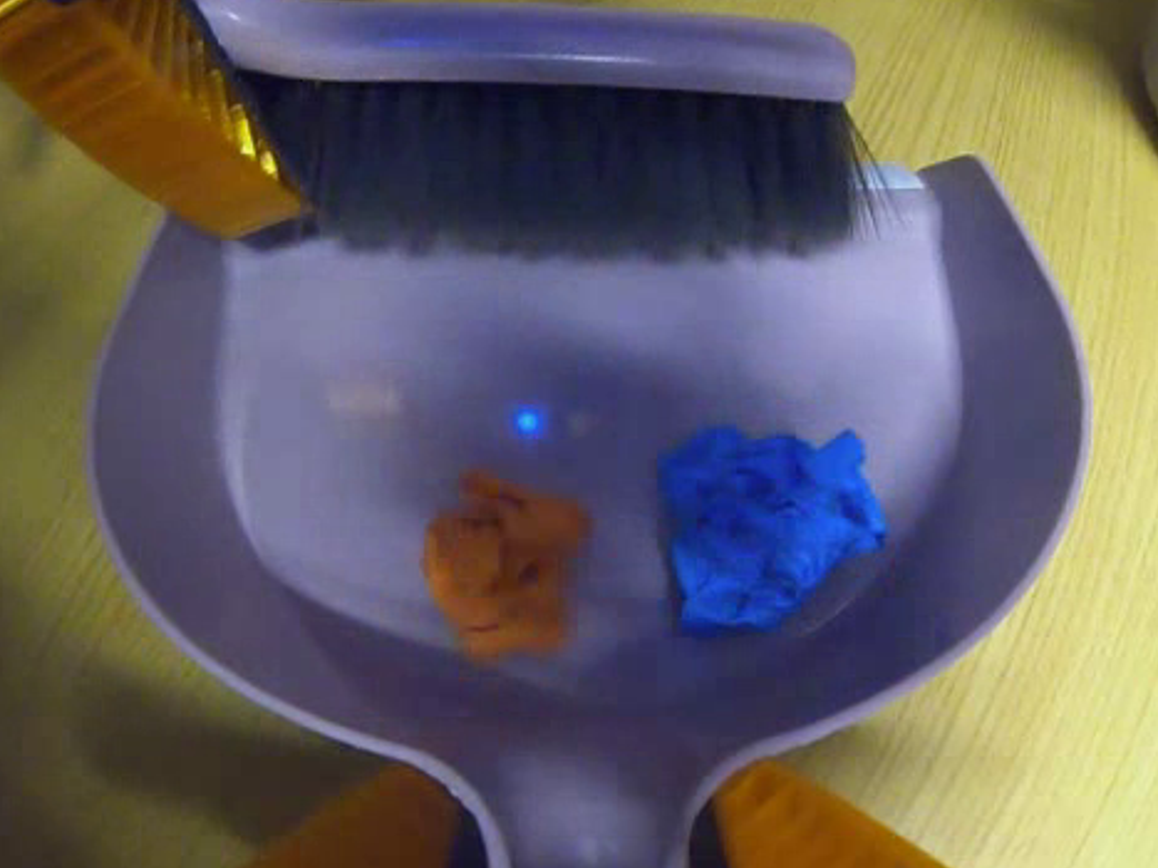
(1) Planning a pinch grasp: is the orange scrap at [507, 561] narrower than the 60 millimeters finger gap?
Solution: yes
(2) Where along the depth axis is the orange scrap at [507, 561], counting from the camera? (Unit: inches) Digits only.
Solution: 5.7
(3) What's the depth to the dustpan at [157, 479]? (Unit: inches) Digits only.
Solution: 5.5
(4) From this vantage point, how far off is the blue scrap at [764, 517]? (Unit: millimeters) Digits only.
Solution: 140
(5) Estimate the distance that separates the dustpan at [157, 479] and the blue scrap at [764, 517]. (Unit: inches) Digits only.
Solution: 4.6
